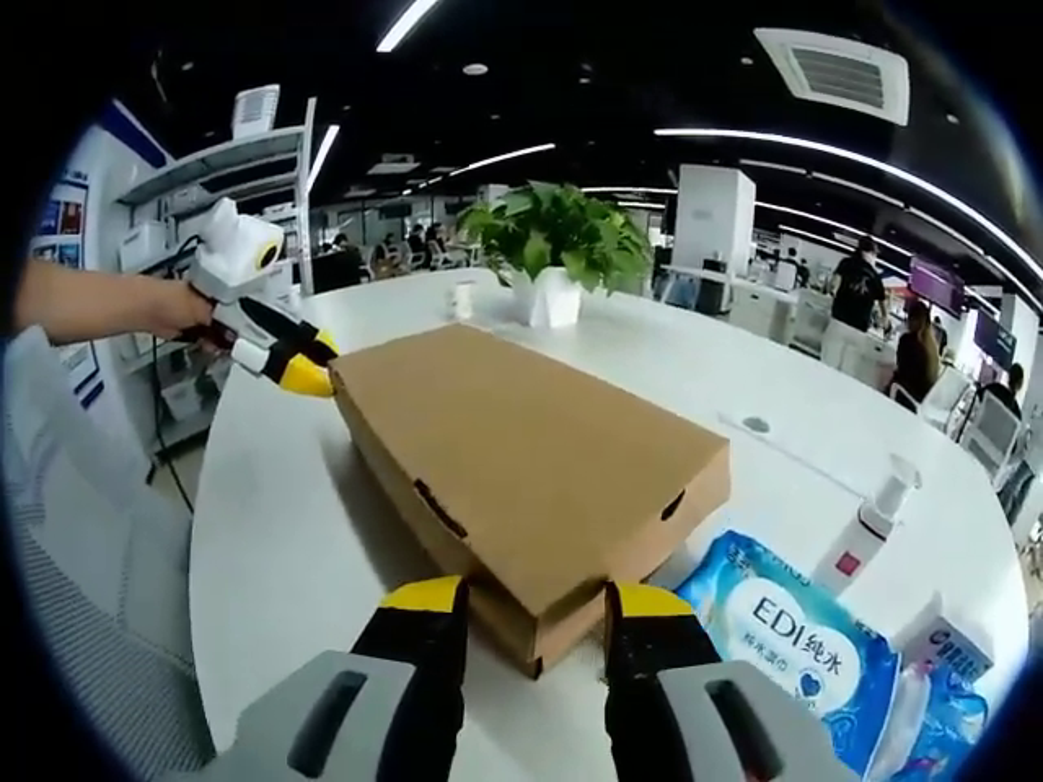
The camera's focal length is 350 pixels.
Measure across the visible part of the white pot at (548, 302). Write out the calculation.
Real size ≈ 13.4 cm
Opposite edges: (515, 297), (580, 297)
Size in the image = 580 − 515 = 65 px
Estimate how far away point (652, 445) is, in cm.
15.9
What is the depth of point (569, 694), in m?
0.136
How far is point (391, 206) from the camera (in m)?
5.022
